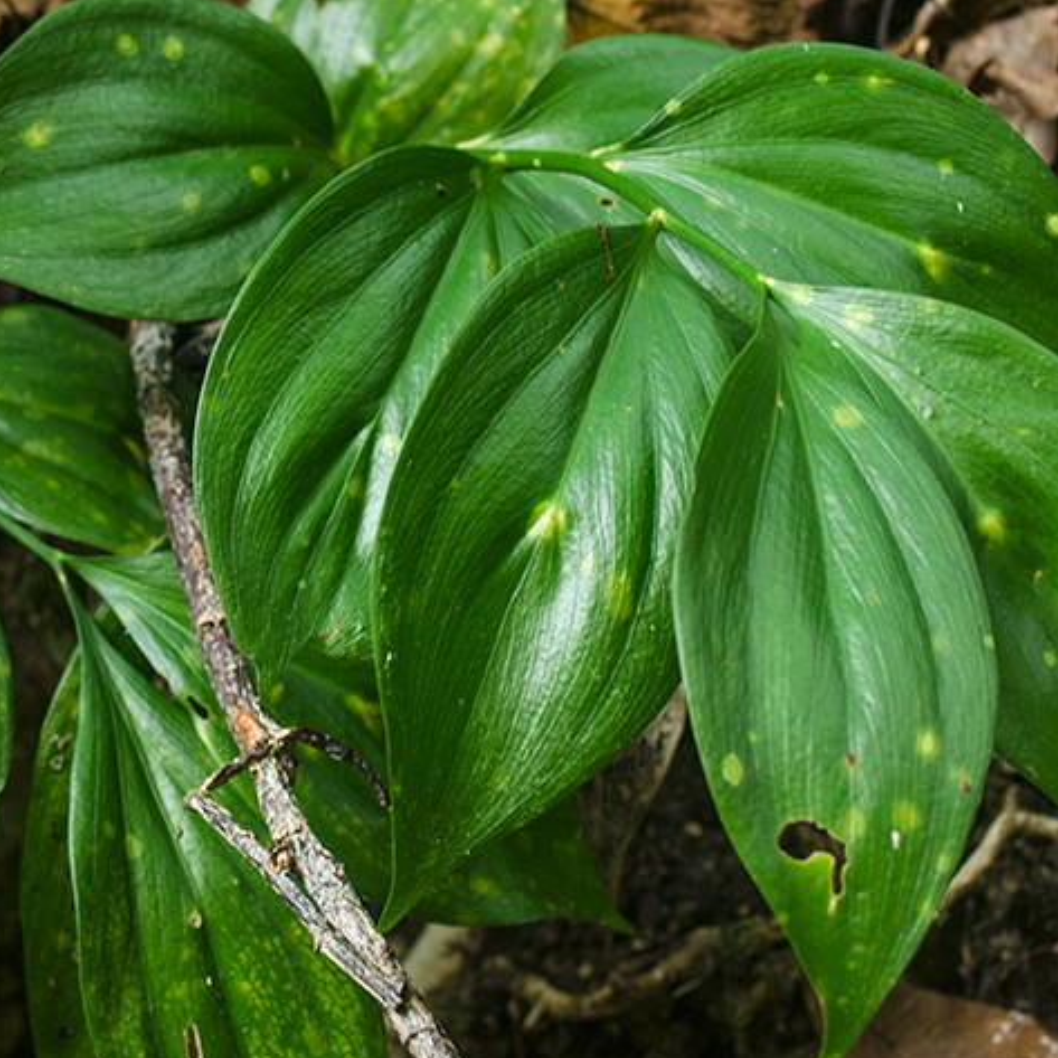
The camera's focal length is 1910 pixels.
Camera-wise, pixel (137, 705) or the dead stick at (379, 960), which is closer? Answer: The dead stick at (379, 960)
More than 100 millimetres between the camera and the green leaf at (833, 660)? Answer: Yes
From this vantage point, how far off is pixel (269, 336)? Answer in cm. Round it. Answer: 24 centimetres
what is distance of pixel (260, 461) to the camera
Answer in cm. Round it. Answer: 24 centimetres
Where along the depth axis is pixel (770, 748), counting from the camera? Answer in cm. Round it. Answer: 20 centimetres
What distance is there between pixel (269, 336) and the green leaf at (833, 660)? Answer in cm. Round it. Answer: 8 centimetres
